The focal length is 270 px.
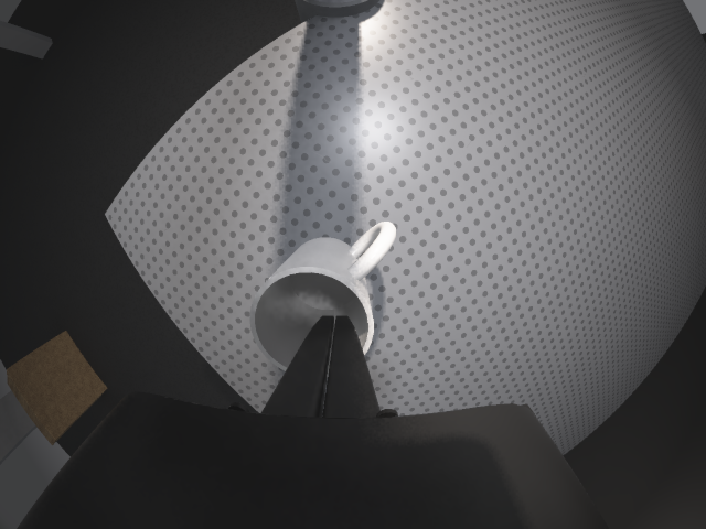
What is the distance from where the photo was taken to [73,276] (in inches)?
35.85

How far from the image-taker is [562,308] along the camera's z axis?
0.25 m

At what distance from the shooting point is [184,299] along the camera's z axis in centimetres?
24.6

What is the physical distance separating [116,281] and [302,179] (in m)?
1.25

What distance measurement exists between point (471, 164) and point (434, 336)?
0.548 ft

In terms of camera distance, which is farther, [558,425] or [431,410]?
[558,425]

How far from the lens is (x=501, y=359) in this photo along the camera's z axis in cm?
26.8

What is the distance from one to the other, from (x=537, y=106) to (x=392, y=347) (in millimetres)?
290

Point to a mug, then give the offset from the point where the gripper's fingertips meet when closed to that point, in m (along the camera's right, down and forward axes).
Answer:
(318, 292), offset (-0.021, -0.004, 0.099)

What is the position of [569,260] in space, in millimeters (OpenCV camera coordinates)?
(242, -4, 241)

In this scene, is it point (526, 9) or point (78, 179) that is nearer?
point (526, 9)

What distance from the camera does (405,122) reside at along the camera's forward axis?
210mm

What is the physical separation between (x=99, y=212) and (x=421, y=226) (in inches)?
53.16

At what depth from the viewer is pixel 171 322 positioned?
96.4 cm

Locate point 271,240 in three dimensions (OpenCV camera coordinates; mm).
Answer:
(-71, -21, 233)

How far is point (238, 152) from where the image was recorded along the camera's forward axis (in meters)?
0.21

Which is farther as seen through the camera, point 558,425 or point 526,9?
point 558,425

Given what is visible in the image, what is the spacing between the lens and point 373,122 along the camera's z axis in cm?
21.0
